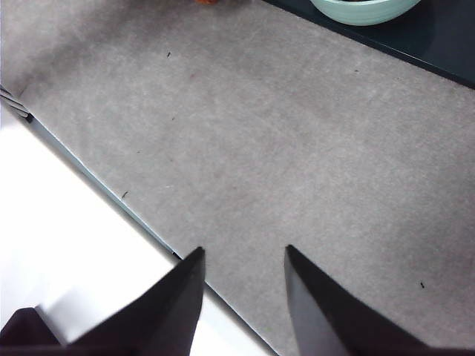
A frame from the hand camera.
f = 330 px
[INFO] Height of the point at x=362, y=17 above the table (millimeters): 43
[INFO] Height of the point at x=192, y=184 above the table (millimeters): 0
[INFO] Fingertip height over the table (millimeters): 156
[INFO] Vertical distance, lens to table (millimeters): 277
